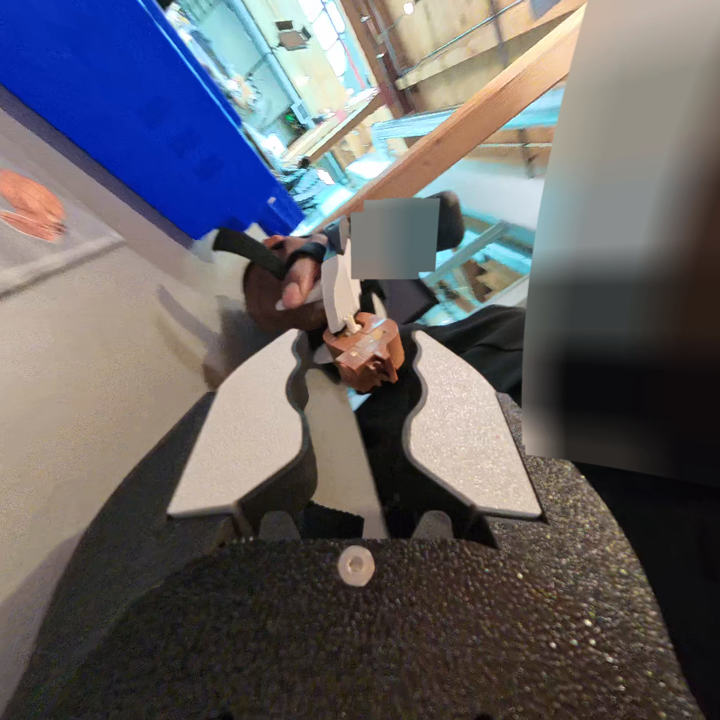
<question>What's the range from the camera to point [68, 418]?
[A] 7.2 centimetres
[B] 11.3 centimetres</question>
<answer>B</answer>
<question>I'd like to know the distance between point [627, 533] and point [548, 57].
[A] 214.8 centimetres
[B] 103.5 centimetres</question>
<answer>A</answer>
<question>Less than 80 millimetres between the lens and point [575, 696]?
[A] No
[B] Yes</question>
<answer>B</answer>
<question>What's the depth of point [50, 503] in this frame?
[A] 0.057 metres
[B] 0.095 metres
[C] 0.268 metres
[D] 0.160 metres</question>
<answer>B</answer>
